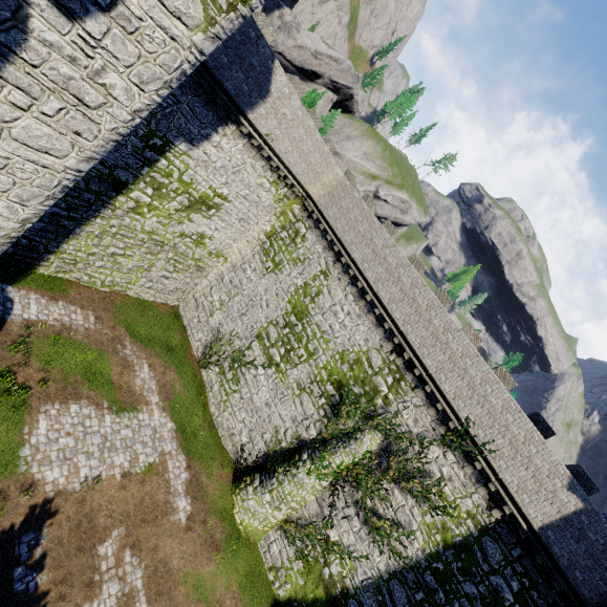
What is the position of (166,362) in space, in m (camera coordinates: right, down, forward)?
(-8.55, 3.65, 21.45)

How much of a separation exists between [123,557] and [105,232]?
15078 millimetres

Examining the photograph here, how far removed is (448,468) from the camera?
54.6ft

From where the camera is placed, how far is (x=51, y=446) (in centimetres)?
1386

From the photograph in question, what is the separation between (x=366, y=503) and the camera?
17.5 m

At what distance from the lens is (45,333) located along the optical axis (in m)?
15.9

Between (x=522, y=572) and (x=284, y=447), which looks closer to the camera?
(x=522, y=572)

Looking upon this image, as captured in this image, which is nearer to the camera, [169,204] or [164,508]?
[164,508]

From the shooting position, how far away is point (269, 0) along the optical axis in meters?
50.2

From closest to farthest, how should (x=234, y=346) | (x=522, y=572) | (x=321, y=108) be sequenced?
(x=522, y=572), (x=234, y=346), (x=321, y=108)

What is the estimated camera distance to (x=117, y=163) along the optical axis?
16.0 metres

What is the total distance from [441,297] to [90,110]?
2070 centimetres

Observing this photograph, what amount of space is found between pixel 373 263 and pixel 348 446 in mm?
10405

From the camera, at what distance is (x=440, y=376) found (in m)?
17.2

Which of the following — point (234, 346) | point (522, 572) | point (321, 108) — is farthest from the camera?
point (321, 108)

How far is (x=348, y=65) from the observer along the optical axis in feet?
171

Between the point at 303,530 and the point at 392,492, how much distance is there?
5465mm

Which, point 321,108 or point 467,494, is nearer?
point 467,494

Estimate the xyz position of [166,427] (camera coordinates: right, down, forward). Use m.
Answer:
(-7.50, 6.77, 18.91)

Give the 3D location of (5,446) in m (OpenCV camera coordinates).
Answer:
(-10.79, 5.16, 12.74)

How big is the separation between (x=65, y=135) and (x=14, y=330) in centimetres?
1205

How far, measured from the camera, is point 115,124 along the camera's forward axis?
22.5 ft

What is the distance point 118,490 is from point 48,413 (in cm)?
447
